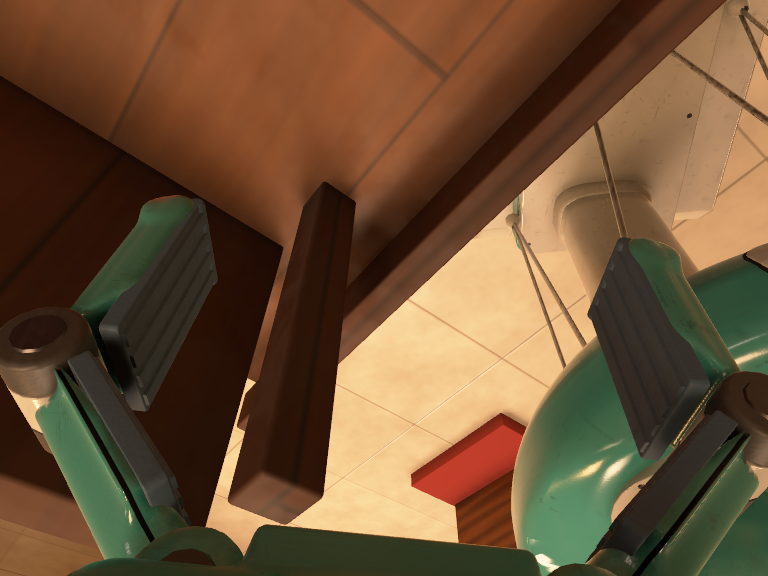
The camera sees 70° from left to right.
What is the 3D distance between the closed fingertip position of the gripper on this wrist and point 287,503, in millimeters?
104

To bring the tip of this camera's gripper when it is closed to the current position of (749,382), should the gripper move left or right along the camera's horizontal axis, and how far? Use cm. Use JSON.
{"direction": "right", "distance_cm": 5.7}

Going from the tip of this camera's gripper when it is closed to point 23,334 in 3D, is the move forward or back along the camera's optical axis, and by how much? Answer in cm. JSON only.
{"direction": "back", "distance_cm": 4.5}

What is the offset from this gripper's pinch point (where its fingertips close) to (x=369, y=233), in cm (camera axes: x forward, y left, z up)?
(22.0, 1.5, 2.8)

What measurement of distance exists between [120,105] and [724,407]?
320mm

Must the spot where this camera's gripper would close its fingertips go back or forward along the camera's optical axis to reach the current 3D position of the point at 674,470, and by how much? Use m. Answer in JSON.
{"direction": "back", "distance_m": 0.056}

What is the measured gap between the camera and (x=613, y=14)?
262mm

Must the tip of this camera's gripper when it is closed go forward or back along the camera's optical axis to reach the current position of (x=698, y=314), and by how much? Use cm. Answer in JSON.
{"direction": "back", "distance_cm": 2.8}

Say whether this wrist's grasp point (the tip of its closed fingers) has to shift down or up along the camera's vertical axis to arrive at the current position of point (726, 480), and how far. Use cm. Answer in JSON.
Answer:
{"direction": "down", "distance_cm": 3.8}

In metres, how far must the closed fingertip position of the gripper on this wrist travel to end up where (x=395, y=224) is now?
0.218

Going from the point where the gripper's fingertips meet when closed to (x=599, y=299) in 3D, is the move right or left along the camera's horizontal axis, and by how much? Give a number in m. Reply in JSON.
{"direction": "right", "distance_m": 0.047}

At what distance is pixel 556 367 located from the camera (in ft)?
5.325

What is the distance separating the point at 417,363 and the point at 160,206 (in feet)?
5.007

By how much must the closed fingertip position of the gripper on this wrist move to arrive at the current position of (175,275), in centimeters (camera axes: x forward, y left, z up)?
(-1.9, 5.0, -0.5)

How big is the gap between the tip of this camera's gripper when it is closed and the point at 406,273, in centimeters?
19.0

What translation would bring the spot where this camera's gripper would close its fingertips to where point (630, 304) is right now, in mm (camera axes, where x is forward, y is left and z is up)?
(-17, -48, -11)

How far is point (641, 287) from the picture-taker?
0.114 metres

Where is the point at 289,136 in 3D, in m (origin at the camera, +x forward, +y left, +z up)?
(0.316, 0.054, 0.087)

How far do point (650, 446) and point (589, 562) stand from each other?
0.036 metres

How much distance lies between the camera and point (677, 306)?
108 mm
